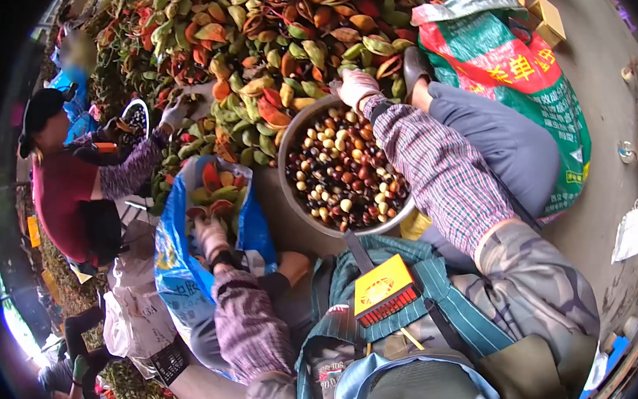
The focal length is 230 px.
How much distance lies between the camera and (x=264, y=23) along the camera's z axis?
46.4 cm

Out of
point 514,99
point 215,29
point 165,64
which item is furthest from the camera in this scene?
point 165,64

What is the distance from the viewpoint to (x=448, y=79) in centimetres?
48.2

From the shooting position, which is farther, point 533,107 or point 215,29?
point 215,29

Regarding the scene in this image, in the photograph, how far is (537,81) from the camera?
9.85 inches

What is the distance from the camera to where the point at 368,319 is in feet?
0.817

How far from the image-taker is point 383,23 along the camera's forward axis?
0.490 m

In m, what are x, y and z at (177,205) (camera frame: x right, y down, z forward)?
(-0.363, 0.013, 0.503)

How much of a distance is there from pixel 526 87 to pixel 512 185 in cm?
27.5

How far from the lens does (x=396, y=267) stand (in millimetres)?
302

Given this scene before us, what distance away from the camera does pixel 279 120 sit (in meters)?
0.545

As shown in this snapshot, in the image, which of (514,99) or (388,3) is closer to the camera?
(514,99)

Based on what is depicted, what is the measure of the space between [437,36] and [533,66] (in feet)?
0.772

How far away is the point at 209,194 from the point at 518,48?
2.765 feet

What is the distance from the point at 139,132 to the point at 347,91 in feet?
2.638

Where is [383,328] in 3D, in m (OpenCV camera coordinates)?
(0.073, 0.151, 0.229)

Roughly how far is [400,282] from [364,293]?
5.9cm

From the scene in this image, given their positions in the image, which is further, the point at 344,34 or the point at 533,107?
the point at 344,34

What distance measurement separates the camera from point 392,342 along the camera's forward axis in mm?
206

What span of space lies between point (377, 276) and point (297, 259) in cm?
31.8

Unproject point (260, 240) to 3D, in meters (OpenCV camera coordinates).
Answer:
(-0.148, 0.102, 0.557)

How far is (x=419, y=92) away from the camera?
473 mm

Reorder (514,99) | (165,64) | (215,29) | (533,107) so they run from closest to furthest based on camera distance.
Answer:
1. (533,107)
2. (514,99)
3. (215,29)
4. (165,64)
